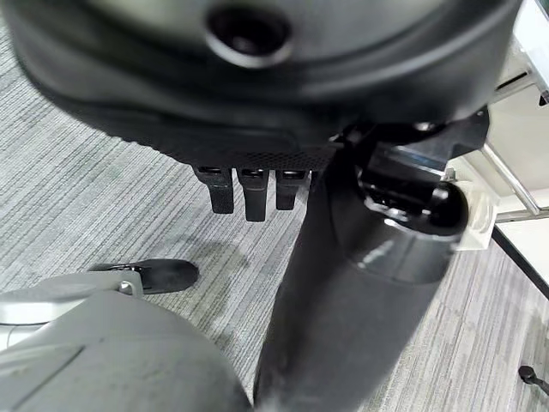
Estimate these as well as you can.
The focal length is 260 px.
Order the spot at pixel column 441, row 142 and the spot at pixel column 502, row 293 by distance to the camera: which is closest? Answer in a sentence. Between the spot at pixel column 441, row 142 and the spot at pixel column 502, row 293, the one that comes first in depth is the spot at pixel column 441, row 142.
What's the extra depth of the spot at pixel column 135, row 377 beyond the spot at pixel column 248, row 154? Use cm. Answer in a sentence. The spot at pixel column 135, row 377 is farther from the camera than the spot at pixel column 248, row 154 by 3.9 centimetres.
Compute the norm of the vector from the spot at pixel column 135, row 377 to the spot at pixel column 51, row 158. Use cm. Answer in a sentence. The 3D distance between the spot at pixel column 135, row 377 and the spot at pixel column 51, row 158 comes to 55.8 centimetres.
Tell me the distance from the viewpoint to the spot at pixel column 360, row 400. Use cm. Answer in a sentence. Seen from the camera, the spot at pixel column 360, row 400 lies at a depth of 9.5 centimetres.
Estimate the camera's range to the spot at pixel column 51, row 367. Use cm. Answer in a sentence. The camera is separated from the spot at pixel column 51, row 367 by 11.4 centimetres.
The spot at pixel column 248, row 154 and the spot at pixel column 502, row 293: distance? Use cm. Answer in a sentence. A straight line from the spot at pixel column 248, row 154 to the spot at pixel column 502, row 293 would be 120.4 centimetres long.
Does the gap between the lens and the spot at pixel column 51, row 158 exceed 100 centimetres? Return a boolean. False
